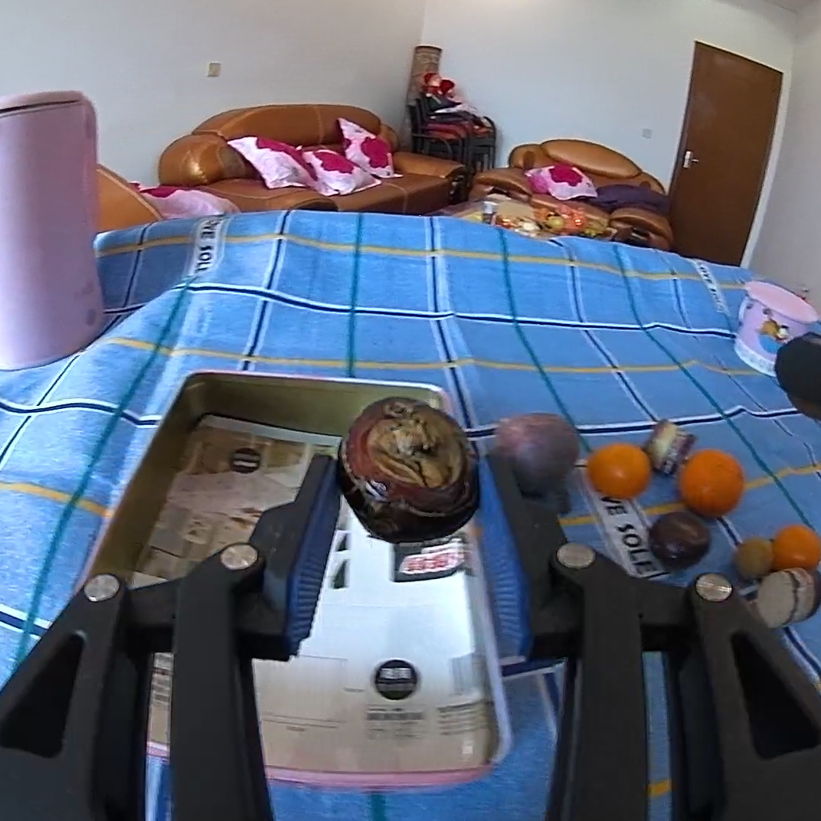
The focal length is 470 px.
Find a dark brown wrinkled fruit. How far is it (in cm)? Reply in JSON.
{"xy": [409, 482], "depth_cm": 10.9}
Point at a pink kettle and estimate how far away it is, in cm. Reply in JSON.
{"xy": [26, 232], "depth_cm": 25.5}
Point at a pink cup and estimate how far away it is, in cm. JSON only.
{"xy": [772, 326], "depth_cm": 40.4}
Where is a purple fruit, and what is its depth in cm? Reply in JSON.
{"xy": [534, 453], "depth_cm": 23.7}
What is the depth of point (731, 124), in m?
3.067
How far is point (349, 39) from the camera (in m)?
3.085
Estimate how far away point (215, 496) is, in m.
0.227
